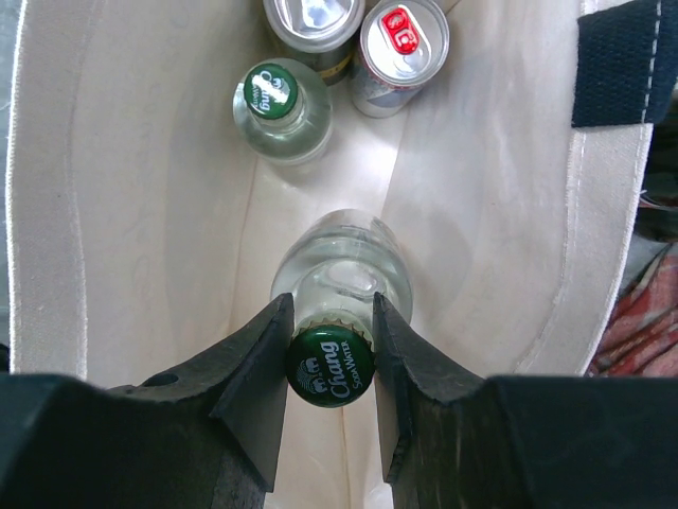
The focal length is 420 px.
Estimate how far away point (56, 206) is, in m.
0.137
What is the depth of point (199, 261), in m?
0.284
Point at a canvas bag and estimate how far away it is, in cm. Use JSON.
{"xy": [152, 228], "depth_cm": 20.8}
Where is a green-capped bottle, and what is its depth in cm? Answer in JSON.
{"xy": [281, 100], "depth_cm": 20.5}
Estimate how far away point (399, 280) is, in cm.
17.5
